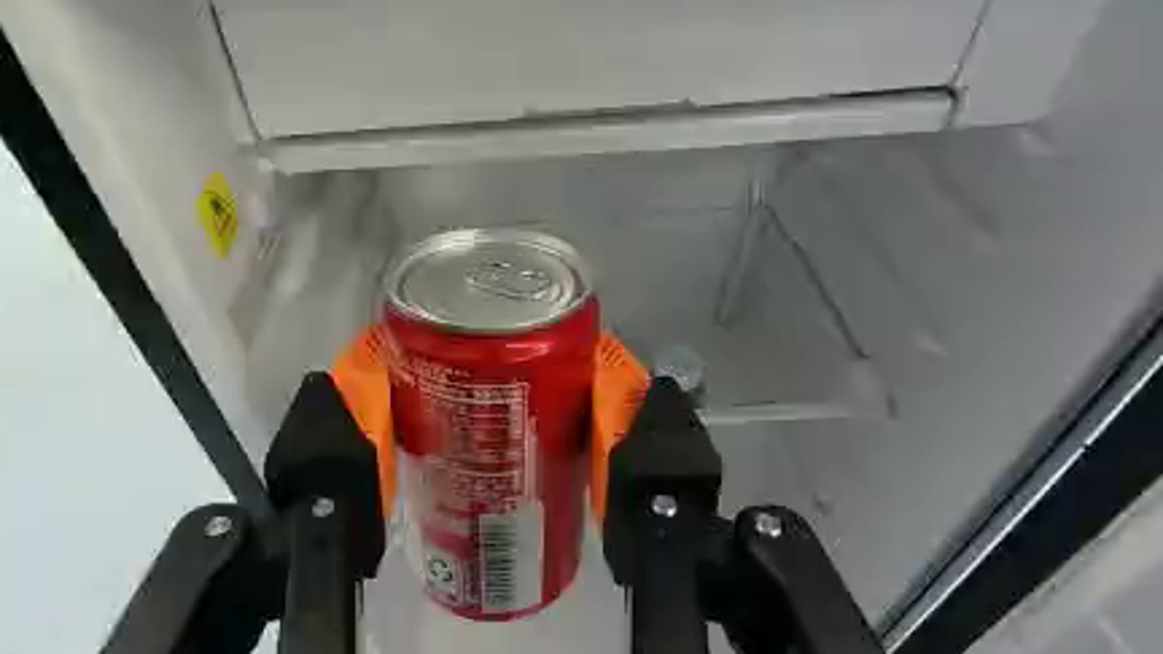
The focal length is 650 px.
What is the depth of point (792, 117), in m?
0.295
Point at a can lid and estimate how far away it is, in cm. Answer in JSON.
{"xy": [464, 281], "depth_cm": 17.6}
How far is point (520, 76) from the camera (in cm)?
25.7
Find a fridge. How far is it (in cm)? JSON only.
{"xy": [900, 47], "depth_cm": 26.8}
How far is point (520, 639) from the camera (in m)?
0.594
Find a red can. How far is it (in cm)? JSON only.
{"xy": [507, 510], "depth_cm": 17.6}
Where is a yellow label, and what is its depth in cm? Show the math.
Pixel: (219, 216)
Edge pixels: (209, 180), (228, 253)
Size in pixels = √((228 - 209)² + (253 - 180)²) = 75 px
Actual size ≈ 3.2 cm
Depth = focal length · actual size / size in pixels = 650 · 3.2 / 75 = 27.7 cm
